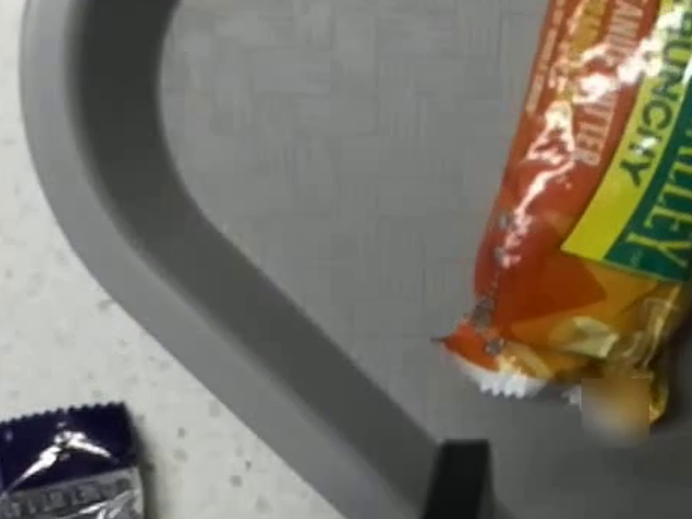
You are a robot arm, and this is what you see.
Please verify whether the lens is less than 0.33 m from the spot at column 321, row 217. (Y/N)
Y
If I'm looking through this camera, how far away is the peanut butter bar at column 647, row 109, in metres?
0.192
Give the depth of the spot at column 183, row 85 relative to the camera. (in metres)
0.238
